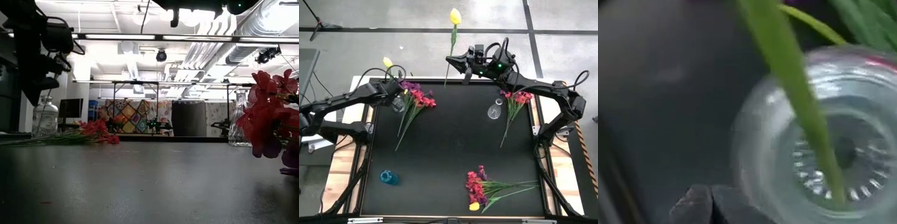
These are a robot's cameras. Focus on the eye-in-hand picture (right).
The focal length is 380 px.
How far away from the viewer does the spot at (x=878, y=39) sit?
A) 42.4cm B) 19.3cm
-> B
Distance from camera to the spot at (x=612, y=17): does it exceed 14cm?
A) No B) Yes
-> B
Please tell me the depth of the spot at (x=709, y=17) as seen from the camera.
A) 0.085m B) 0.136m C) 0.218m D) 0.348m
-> C
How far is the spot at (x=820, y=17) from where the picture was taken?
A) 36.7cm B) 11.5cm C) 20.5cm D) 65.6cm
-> C
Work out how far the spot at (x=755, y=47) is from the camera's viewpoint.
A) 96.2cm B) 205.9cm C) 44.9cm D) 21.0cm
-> D
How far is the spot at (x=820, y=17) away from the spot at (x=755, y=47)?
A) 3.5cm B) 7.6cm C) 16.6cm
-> A
